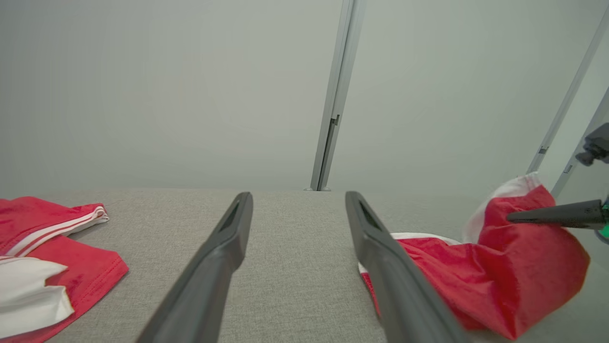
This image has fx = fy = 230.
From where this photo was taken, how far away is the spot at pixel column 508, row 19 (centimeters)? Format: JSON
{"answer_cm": 74.9}
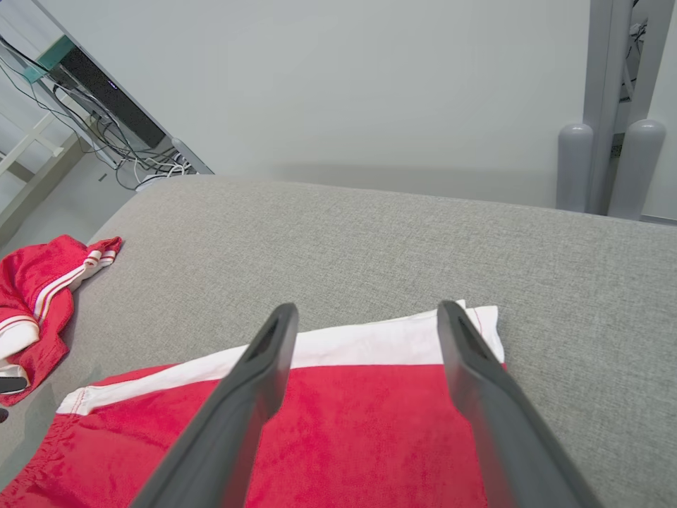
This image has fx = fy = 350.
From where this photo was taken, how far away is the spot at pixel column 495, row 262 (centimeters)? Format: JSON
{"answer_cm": 24.2}
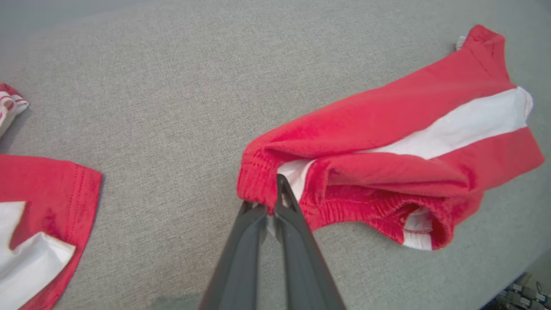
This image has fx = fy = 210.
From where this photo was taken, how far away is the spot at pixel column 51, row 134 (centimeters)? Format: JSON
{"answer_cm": 18.6}
